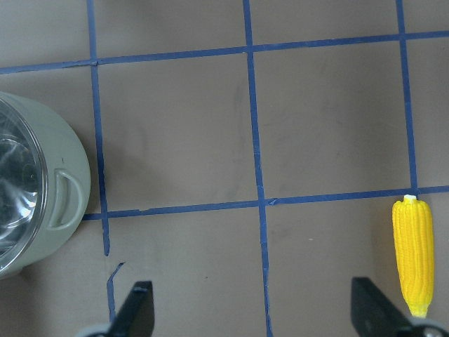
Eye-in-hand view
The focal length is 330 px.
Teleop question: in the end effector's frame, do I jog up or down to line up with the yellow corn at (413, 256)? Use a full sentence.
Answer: In gripper coordinates, the vertical direction toward the yellow corn at (413, 256) is down.
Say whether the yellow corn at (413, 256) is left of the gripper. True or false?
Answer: False
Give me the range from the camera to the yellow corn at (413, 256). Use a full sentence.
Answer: The yellow corn at (413, 256) sits 0.464m from the camera.
